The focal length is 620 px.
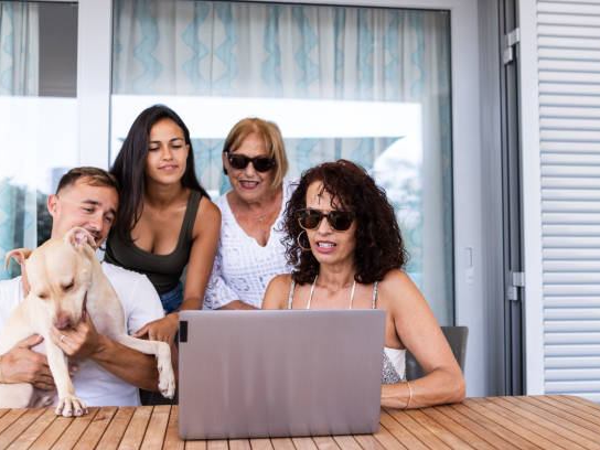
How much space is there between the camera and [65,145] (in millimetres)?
2879

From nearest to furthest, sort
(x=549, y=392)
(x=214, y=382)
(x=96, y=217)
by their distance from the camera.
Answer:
(x=214, y=382) → (x=96, y=217) → (x=549, y=392)

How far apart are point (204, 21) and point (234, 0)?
18 cm

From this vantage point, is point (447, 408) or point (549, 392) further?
point (549, 392)

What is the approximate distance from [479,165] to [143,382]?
1.92 metres

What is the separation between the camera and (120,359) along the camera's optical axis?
2020 mm

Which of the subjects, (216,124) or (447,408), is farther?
(216,124)

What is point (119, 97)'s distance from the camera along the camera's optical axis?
9.55 feet

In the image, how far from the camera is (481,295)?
305 centimetres

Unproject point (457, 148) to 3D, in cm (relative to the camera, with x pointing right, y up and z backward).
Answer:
(78, 38, -307)

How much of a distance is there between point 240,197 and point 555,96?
148 cm

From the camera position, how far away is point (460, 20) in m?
3.10

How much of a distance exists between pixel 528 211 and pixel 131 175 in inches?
66.6

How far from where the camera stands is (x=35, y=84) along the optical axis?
9.40 feet

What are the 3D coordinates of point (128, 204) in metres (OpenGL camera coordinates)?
(-0.65, 0.08, -2.38)

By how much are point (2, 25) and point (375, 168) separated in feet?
6.08

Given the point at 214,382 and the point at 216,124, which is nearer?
the point at 214,382

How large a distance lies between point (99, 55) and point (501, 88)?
6.20 ft

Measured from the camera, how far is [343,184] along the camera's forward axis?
79.2 inches

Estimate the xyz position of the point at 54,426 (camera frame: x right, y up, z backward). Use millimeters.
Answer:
(-557, -457, -1417)

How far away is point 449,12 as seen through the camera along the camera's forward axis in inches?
123

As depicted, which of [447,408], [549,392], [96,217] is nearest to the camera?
[447,408]

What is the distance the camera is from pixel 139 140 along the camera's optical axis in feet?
7.86
